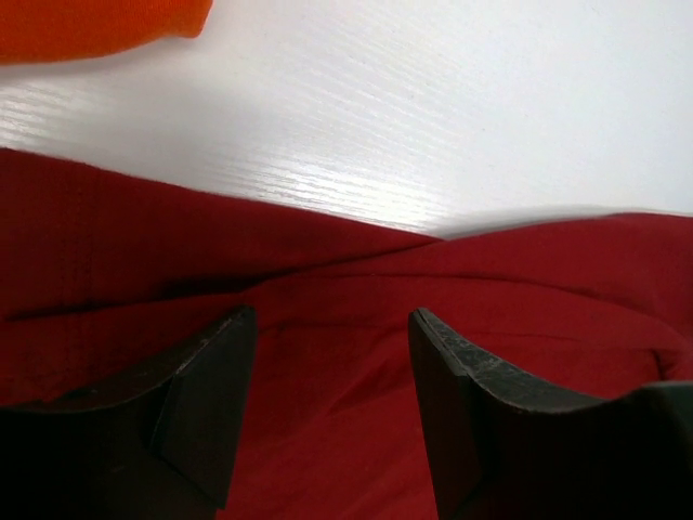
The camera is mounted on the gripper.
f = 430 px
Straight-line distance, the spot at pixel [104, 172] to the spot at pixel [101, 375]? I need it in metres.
~0.068 m

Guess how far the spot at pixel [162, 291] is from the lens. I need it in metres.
~0.150 m

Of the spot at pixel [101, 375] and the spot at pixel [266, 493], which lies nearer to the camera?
the spot at pixel [101, 375]

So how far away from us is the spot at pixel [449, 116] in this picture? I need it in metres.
~0.197 m

